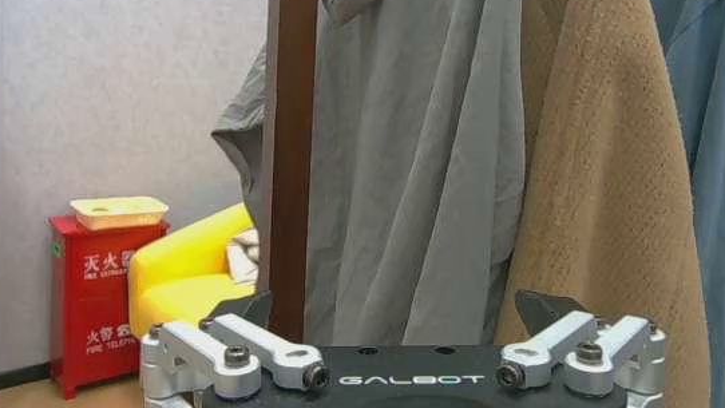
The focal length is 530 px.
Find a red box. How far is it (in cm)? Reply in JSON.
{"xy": [103, 298], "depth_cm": 166.6}
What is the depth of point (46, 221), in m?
1.817
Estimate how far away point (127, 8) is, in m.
1.947
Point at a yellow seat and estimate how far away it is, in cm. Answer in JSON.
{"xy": [190, 274], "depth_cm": 168.9}
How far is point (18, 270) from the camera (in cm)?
175.9
